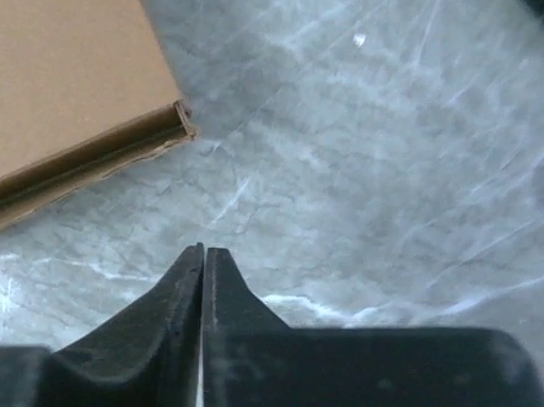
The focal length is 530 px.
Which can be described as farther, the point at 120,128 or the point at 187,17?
the point at 187,17

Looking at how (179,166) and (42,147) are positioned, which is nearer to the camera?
(42,147)

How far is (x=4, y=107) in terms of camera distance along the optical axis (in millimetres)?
172

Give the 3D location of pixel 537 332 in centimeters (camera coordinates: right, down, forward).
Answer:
(12.2, 6.0, 25.8)

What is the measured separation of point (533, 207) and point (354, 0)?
0.126 metres

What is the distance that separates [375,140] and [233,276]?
0.487ft

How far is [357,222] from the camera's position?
9.77 inches

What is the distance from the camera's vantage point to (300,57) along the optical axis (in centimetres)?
24.2

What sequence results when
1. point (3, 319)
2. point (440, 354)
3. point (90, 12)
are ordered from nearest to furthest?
point (440, 354) < point (90, 12) < point (3, 319)

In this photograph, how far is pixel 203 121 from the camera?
240 mm

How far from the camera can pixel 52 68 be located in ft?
0.567

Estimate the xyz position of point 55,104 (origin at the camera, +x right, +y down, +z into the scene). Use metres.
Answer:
(-0.073, -0.033, 0.174)

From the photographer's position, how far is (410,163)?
9.81 inches

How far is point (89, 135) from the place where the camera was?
0.575ft

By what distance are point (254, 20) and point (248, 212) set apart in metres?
0.087

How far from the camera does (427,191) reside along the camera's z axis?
250 millimetres

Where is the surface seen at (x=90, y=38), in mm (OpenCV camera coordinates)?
(-61, -56, 174)

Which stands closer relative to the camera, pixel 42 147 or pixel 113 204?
pixel 42 147

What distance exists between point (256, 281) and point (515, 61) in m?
0.155

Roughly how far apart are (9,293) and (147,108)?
0.123 meters

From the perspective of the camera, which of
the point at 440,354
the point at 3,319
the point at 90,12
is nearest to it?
the point at 440,354

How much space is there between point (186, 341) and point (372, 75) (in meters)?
0.186

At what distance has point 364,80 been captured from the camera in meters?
0.245
